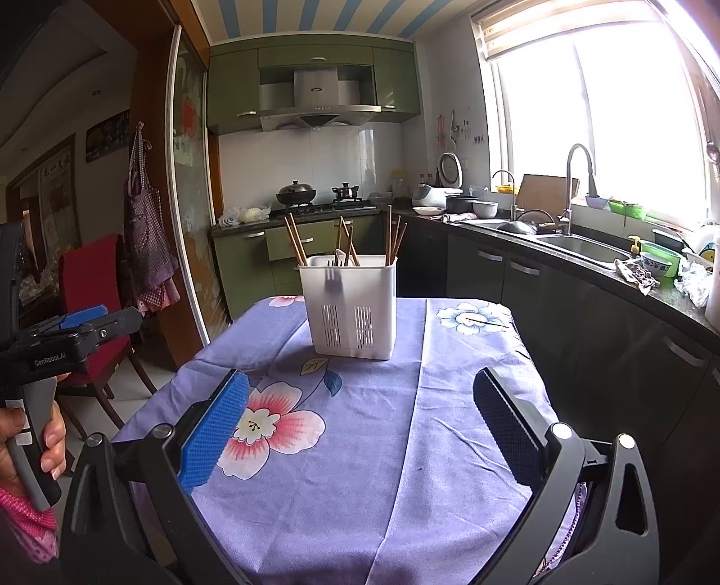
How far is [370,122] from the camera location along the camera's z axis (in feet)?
7.41

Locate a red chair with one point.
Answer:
[92,288]

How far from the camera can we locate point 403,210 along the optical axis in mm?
1848

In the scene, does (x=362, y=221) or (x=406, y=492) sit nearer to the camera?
(x=406, y=492)

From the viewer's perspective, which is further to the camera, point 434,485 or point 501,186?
point 501,186

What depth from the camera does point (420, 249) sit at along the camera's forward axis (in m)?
1.57

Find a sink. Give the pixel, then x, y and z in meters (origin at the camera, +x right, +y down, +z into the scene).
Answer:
(580,245), at (0.975, -0.226, 0.908)

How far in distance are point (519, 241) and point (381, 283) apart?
28.18 inches

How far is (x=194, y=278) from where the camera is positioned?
1.39 meters

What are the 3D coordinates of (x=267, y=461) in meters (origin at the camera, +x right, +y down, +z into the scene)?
(-0.105, 0.189, 0.268)

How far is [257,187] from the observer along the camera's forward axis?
2.21 metres

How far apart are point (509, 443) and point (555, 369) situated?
2.918 feet

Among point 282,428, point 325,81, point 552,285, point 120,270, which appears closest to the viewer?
point 282,428

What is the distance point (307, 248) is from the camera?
188.5 cm

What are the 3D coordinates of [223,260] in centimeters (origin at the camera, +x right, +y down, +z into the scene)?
(-97.7, -26.5, 185.1)

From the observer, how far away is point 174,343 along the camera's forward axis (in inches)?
56.63

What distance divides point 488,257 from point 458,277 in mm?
271

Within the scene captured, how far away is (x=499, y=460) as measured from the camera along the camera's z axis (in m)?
0.24

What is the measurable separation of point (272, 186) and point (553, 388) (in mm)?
2441
